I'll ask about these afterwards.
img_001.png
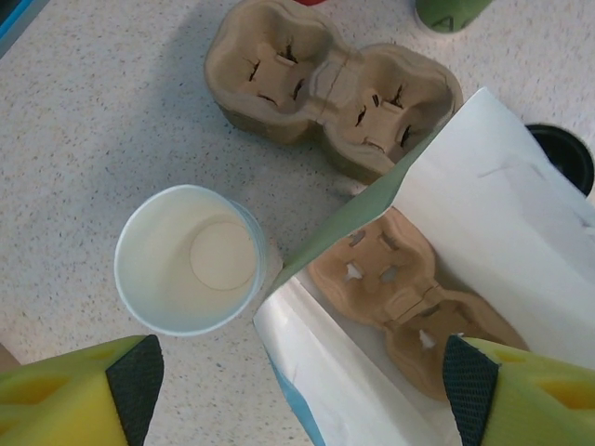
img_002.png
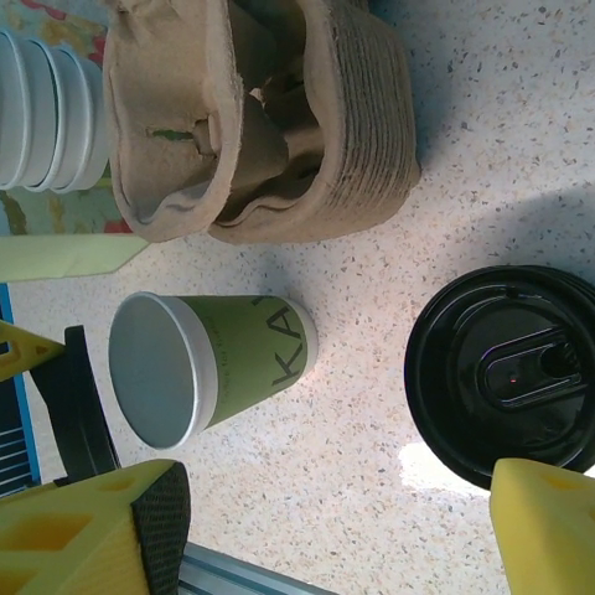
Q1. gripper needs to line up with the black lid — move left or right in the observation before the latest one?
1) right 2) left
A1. 1

